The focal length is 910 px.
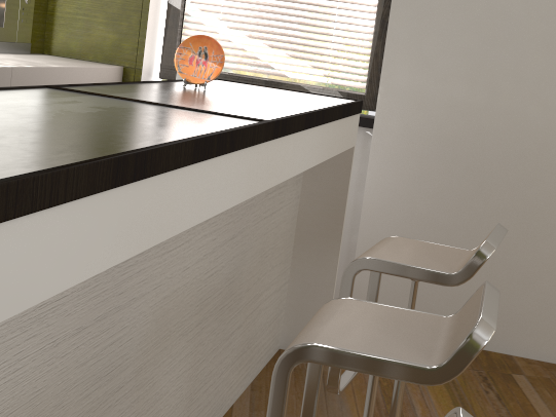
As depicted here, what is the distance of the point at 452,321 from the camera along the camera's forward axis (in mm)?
2153

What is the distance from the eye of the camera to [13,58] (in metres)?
4.25

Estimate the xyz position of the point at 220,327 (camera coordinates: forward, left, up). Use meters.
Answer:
(3.07, 0.19, -0.39)

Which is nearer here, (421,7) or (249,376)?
(249,376)

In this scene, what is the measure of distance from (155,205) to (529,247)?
2.90 m

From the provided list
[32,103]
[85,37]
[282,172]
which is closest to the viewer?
[32,103]

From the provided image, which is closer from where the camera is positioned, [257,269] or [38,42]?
[257,269]

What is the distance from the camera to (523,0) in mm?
4080

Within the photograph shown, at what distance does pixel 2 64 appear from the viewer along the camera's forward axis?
3.79 meters

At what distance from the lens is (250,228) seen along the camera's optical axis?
3.22m

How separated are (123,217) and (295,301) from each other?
2.48 meters

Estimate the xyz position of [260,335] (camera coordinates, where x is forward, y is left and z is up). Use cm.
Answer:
(366, 7, -50)

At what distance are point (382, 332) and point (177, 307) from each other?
76 cm

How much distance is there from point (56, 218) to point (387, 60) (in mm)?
3134

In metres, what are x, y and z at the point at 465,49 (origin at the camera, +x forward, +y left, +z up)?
(4.18, -0.87, 0.74)

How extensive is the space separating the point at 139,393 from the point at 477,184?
2.32 metres

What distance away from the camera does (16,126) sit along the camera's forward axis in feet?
5.66

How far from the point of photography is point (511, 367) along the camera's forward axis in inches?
165

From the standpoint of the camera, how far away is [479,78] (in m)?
4.18

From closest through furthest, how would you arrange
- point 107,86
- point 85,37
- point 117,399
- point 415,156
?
point 117,399, point 107,86, point 415,156, point 85,37

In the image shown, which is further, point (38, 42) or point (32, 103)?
point (38, 42)

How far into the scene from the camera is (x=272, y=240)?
11.8 feet

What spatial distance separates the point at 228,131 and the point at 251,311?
149 cm
